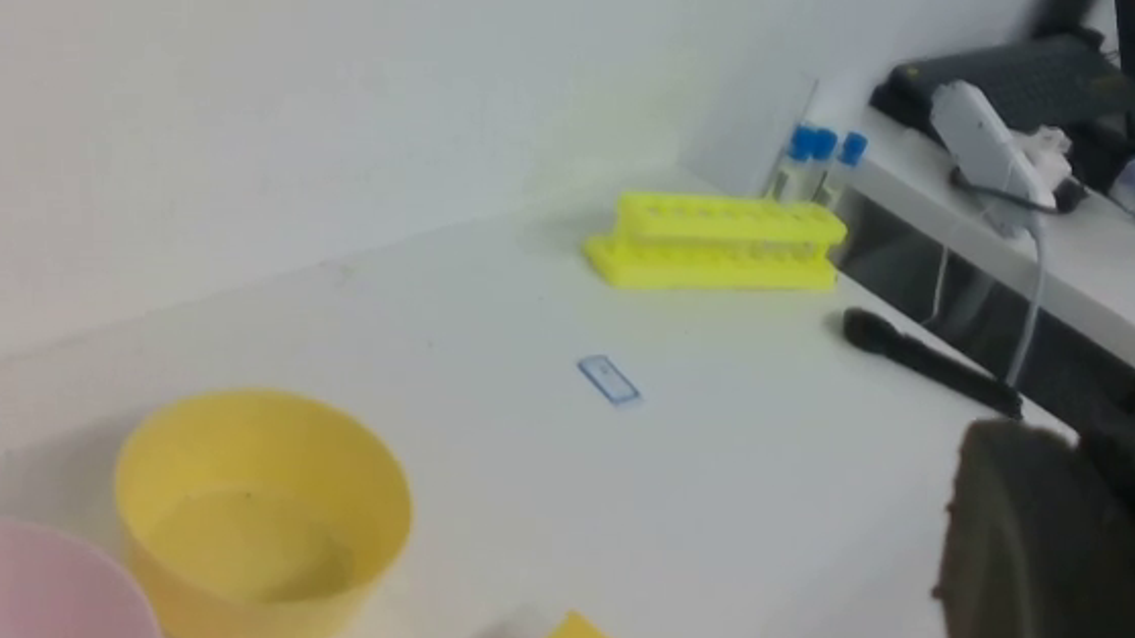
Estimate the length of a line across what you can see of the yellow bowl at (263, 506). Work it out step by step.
Physical size ≈ 11.2 cm
Opposite edges: (128, 548), (408, 492)
Apparent size = sqrt((408 - 128)^2 + (548 - 492)^2) = 286 px
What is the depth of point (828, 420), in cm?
81.7
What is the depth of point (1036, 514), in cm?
9.3
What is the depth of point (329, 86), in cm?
66.1
